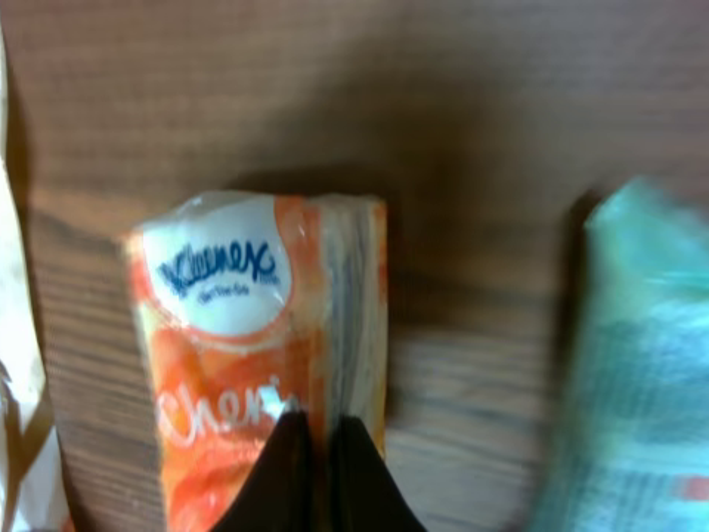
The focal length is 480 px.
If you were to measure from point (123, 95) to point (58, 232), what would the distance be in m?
0.043

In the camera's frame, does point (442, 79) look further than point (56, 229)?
No

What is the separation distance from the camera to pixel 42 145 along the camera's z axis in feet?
0.392

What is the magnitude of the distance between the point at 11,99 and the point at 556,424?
157 mm

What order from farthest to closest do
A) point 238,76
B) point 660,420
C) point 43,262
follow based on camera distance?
point 43,262 > point 238,76 > point 660,420

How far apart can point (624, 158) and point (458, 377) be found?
59mm

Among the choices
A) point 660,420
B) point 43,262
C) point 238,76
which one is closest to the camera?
point 660,420

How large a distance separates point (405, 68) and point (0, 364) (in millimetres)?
136

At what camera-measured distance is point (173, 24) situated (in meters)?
0.105

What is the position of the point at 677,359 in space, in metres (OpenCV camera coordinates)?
(0.052, 0.015, 0.080)

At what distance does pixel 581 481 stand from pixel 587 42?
0.083 m

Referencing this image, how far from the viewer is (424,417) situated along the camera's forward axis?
0.393 feet

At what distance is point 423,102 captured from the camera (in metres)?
0.101

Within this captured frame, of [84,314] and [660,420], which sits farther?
[84,314]

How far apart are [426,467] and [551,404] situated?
3.5cm

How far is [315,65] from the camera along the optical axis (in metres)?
0.103

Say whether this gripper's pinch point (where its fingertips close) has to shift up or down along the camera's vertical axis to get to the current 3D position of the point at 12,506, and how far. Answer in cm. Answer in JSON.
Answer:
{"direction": "down", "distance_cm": 3.6}

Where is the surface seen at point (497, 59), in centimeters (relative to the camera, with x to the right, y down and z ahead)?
(2.8, -4.1, 9.6)

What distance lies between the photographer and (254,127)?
0.108m

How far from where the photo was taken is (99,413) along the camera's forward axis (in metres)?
0.140

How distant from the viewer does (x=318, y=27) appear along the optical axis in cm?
10.0

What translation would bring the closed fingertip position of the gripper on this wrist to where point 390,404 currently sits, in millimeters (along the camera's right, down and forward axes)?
(14, 0, 26)

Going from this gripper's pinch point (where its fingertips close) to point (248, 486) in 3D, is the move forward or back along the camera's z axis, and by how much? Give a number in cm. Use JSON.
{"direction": "back", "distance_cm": 3.1}

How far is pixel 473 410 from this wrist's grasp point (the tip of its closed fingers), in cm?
4.1

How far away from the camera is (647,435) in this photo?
0.277 ft

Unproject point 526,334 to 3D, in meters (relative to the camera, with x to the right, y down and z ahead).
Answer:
(0.039, 0.015, 0.110)

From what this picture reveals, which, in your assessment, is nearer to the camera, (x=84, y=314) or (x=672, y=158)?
(x=672, y=158)
